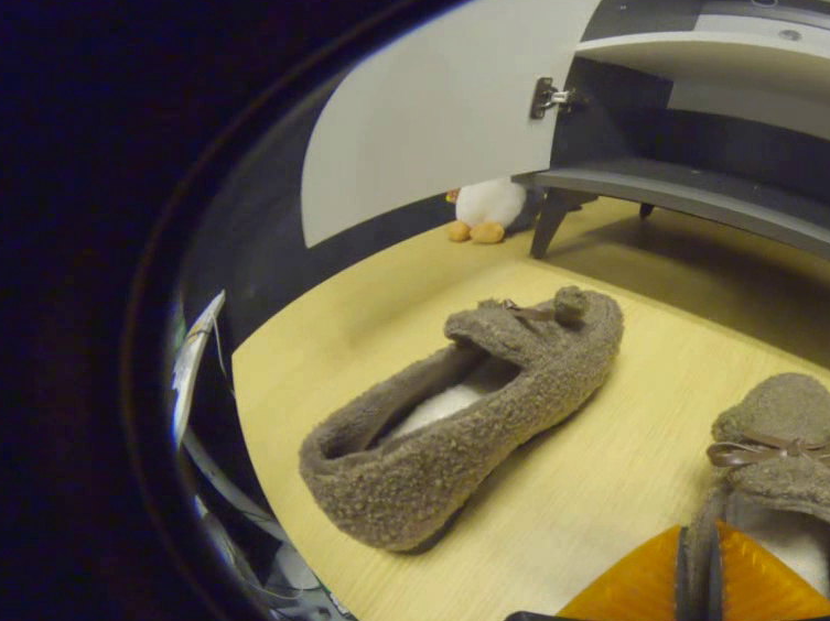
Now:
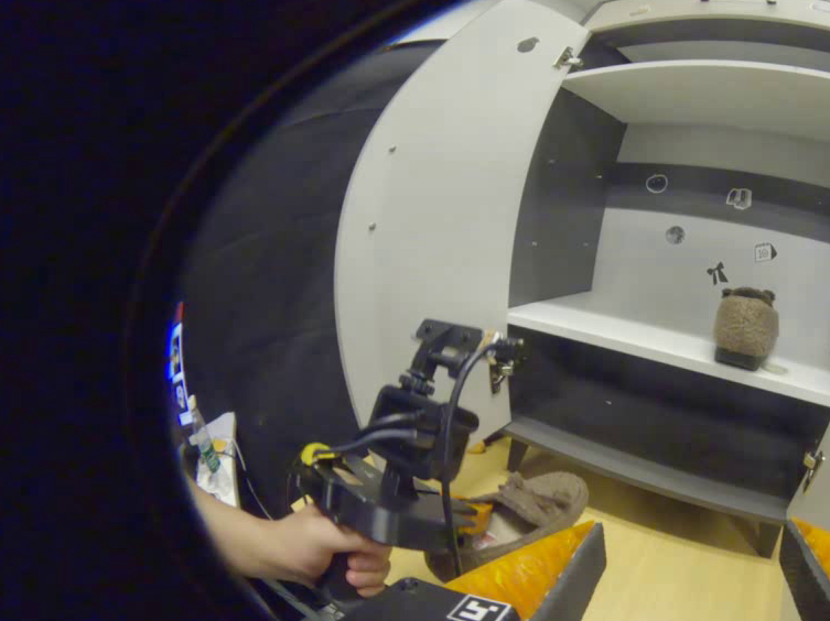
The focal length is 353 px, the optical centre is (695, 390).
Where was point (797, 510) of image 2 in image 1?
out of view
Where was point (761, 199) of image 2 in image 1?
out of view
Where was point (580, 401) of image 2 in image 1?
[655, 167]
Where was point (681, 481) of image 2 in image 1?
out of view
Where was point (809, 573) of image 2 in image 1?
on the gripper
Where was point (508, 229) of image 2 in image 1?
out of view
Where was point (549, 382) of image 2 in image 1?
[612, 149]
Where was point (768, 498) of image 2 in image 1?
out of view
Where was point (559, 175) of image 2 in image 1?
out of view
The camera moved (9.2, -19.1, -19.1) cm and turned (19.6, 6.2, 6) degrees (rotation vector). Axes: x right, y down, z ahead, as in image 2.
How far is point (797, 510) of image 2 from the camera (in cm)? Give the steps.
Match in image 1: out of view, so can't triangulate
Depth by eye ≈ 39.1 cm
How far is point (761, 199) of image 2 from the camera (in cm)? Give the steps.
Match in image 1: out of view, so can't triangulate
Depth by eye ≈ 54.9 cm
